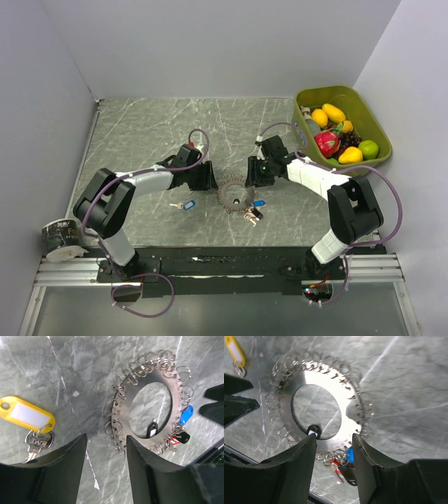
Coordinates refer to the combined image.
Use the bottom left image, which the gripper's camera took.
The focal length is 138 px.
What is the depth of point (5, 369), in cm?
10.8
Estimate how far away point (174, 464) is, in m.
0.073
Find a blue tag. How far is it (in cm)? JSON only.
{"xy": [185, 414], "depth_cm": 24.9}
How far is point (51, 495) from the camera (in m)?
0.068
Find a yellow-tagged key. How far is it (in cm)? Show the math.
Pixel: (27, 413)
Edge pixels: (21, 426), (31, 403)
Span in pixels = √((31 − 21)² + (426 − 403)²) = 25 px
Real span ≈ 2.3 cm
Depth = focal length × real span ÷ span in pixels = 138 × 2.3 ÷ 25 = 12.7 cm
